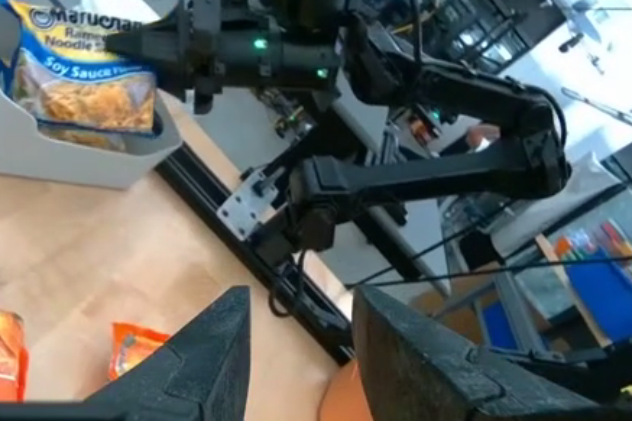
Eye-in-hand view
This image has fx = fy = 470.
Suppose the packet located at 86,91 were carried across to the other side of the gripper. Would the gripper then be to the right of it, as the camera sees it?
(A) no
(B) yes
(A) no
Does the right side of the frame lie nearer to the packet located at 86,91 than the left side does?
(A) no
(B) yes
(A) no
